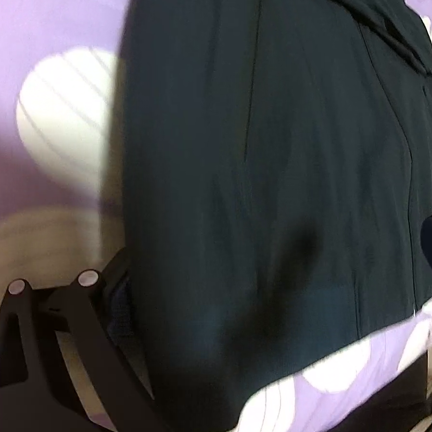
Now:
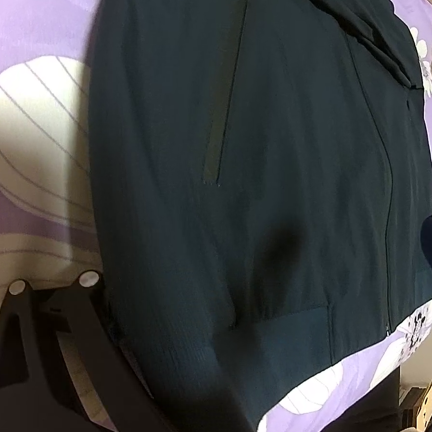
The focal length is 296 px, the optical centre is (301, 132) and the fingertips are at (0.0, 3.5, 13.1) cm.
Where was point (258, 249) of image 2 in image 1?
[283, 225]
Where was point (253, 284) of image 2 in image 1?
[277, 260]
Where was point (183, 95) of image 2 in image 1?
[209, 82]
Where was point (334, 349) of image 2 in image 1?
[361, 324]
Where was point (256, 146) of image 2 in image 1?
[279, 130]
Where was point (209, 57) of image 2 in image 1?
[231, 49]
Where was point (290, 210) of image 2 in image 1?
[314, 191]
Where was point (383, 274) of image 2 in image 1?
[407, 254]
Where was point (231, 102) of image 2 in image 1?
[254, 89]
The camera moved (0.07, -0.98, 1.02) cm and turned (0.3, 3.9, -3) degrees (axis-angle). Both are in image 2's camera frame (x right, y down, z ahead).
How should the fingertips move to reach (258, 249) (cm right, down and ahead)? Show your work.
Match in image 1: (283, 225)
Lens distortion: too large to triangulate
Estimated depth ≈ 13.1 cm
Right of the camera ≈ -2.1 cm
Down from the camera ≈ 5.5 cm
From the fingertips = (right, down, depth) - fingertips = (-2.1, 5.5, 13.1) - (0.0, 3.5, 13.1) = (-2.1, 2.0, 0.0) cm
If I closed now, would that point be between the fingertips? no
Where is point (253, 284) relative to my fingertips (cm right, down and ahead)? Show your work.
Match in image 1: (277, 260)
Lens distortion: too large to triangulate
Estimated depth ≈ 12.1 cm
Right of the camera ≈ -2.2 cm
Down from the camera ≈ 6.9 cm
From the fingertips = (right, down, depth) - fingertips = (-2.2, 6.9, 12.1) - (0.0, 3.5, 13.1) = (-2.2, 3.4, -1.0) cm
If I closed now, would that point be between the fingertips? no
